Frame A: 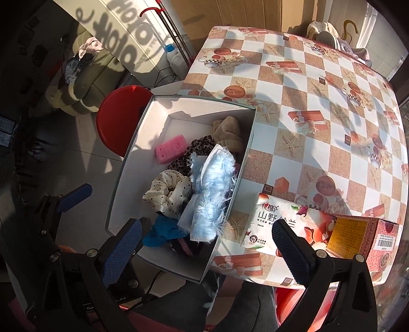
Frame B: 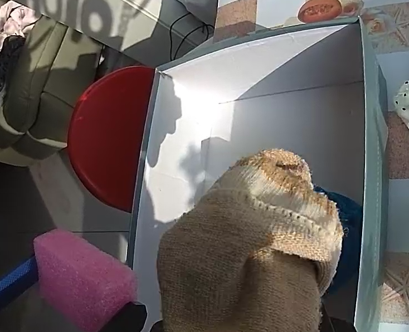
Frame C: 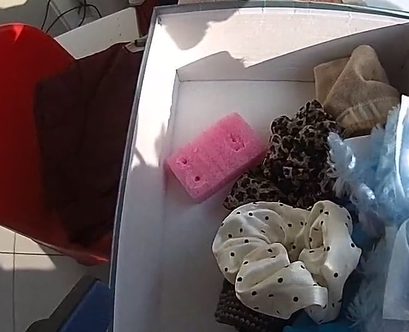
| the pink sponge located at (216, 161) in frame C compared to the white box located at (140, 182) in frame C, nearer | the white box |
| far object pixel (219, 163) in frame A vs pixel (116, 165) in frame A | pixel (116, 165) in frame A |
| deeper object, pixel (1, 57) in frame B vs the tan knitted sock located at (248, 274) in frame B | pixel (1, 57) in frame B |
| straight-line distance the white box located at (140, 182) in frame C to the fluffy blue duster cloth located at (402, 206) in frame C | 159 mm |
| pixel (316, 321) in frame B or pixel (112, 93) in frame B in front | pixel (316, 321) in frame B |
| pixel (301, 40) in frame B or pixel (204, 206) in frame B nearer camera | pixel (204, 206) in frame B |
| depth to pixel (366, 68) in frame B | 211 mm |
